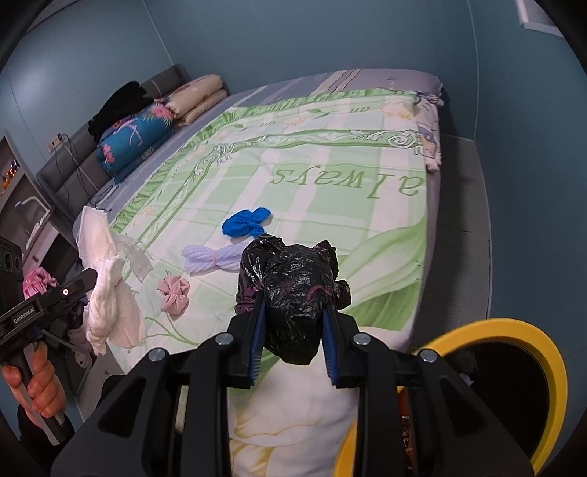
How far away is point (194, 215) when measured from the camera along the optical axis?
56.0cm

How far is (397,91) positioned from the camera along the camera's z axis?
63.5 centimetres

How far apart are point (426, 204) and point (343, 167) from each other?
0.195m

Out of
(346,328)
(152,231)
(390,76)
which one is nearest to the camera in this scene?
(346,328)

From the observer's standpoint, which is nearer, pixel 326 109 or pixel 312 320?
pixel 312 320

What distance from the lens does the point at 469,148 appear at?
3.435 ft

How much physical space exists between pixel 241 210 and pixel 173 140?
1262mm

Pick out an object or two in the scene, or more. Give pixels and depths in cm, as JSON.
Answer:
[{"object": "bed", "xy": [330, 154], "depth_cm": 50.8}]

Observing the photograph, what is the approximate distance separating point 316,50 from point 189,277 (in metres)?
1.628

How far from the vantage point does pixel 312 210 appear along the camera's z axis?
41.4 cm

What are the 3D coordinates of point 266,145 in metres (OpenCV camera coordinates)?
(-0.082, -0.283, 0.647)

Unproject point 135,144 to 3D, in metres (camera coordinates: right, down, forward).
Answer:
(-1.077, -0.644, 1.162)

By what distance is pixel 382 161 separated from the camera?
43.6 centimetres

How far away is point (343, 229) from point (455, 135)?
4.850 ft

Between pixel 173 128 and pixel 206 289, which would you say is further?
pixel 173 128

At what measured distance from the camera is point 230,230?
16.43 inches

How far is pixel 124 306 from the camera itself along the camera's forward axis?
0.166m

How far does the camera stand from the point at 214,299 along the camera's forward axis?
0.357 m
